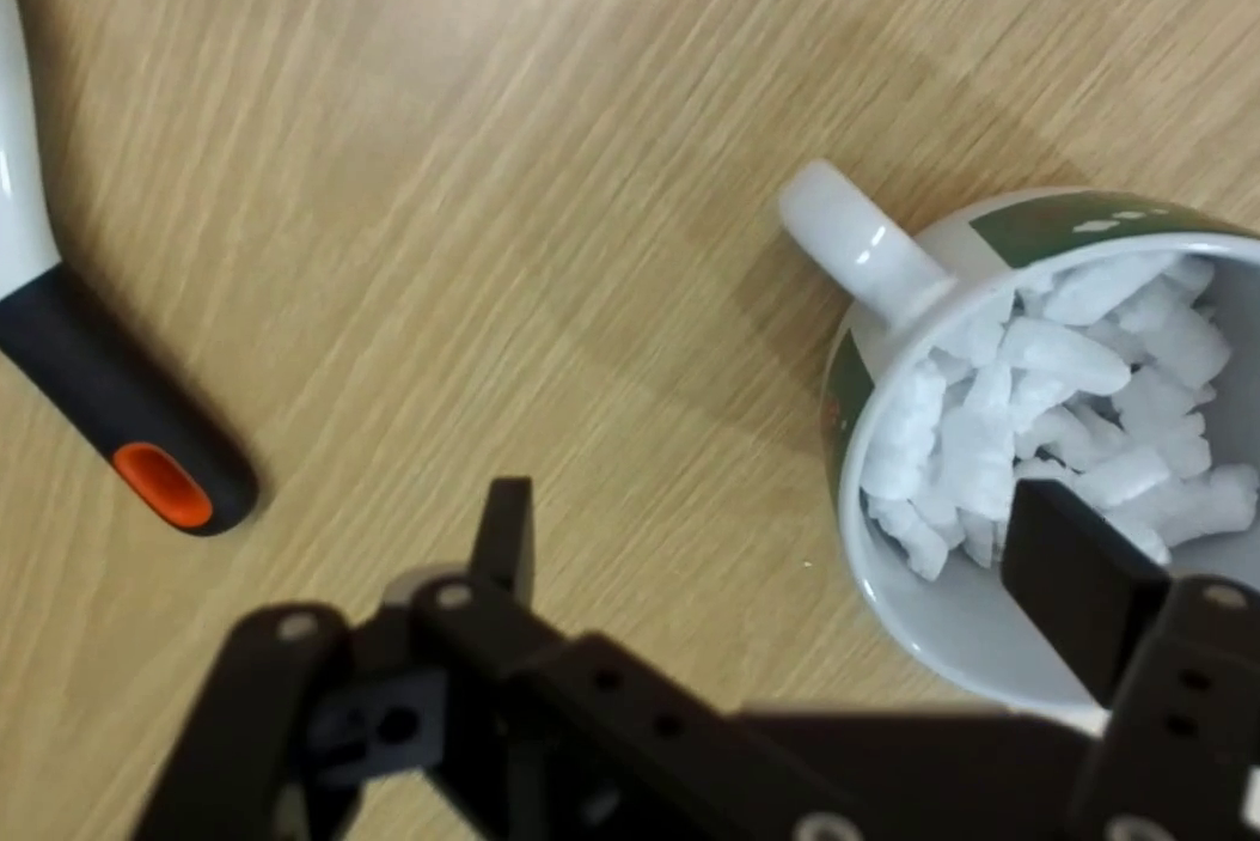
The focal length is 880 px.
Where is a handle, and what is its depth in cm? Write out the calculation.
Position in the image: (50, 324)
Edge pixels: (16, 290), (238, 521)
Apparent size = sqrt((238 - 16)^2 + (521 - 290)^2) = 320 px
Actual size: about 9.8 cm
Depth = focal length * actual size / apparent size = 880 * 9.8 / 320 = 26.9 cm
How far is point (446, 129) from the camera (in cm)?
26.2
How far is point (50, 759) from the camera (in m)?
0.400
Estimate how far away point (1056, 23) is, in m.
0.233
